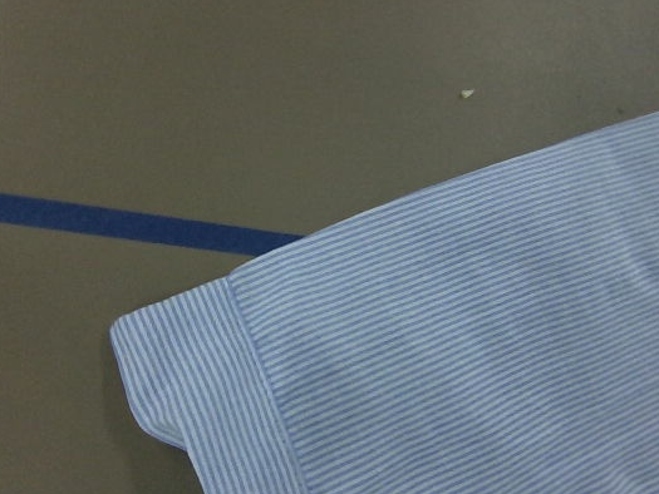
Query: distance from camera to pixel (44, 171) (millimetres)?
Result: 197 mm.
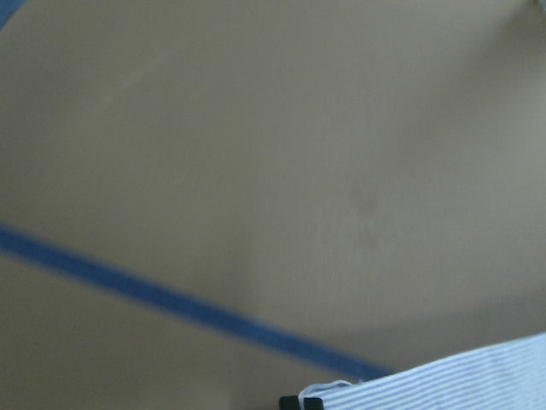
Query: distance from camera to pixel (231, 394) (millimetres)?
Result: 179 mm.
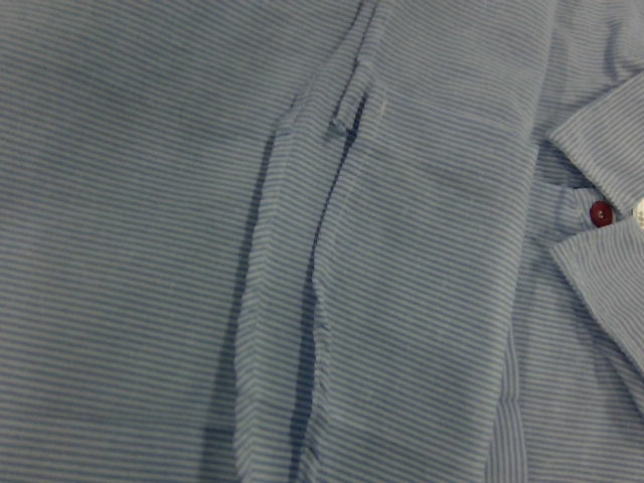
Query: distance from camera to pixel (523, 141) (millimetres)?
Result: 199 mm.
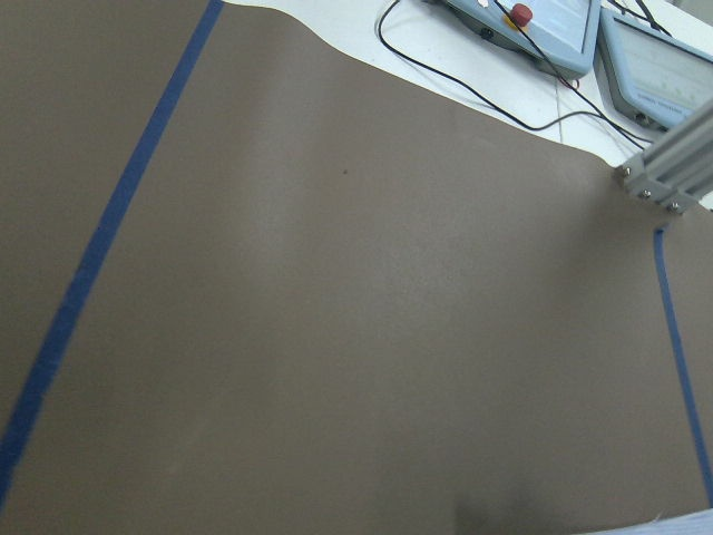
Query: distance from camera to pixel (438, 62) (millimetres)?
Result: 498 mm.
